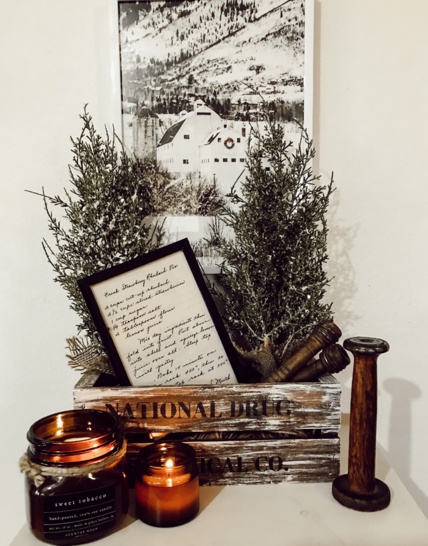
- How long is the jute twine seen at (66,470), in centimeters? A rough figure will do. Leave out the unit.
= 10
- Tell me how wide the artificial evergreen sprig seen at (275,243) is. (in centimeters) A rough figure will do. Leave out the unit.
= 14
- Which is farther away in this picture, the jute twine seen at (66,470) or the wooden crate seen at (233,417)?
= wooden crate
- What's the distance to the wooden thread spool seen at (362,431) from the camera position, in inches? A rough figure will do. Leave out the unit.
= 25
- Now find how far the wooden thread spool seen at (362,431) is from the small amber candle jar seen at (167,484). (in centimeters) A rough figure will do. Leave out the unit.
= 22
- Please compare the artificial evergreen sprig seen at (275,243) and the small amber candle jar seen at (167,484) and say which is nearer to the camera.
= small amber candle jar
